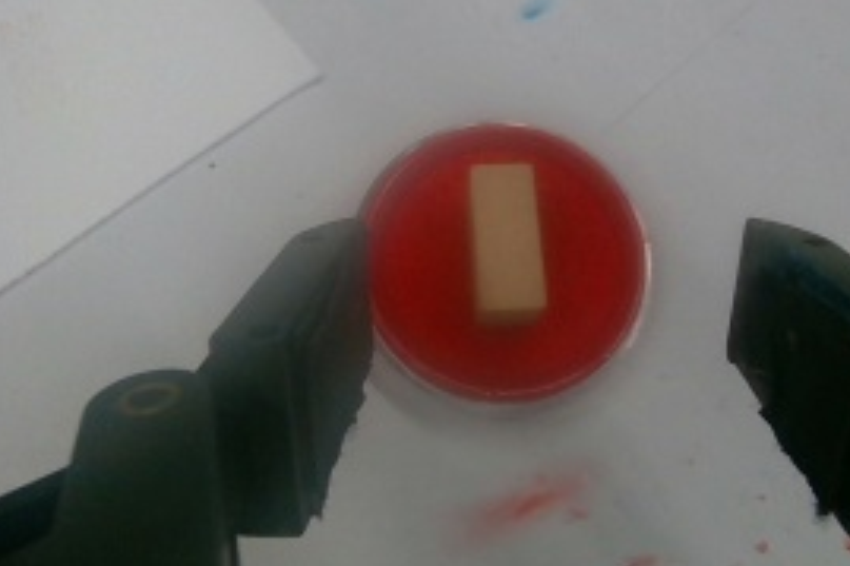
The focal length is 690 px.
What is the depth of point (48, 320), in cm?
17.7
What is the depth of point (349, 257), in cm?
9.3
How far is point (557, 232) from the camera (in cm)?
18.5
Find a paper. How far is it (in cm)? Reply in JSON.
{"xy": [48, 61], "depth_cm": 19.9}
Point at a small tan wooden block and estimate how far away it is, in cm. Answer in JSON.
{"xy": [507, 257], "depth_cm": 15.5}
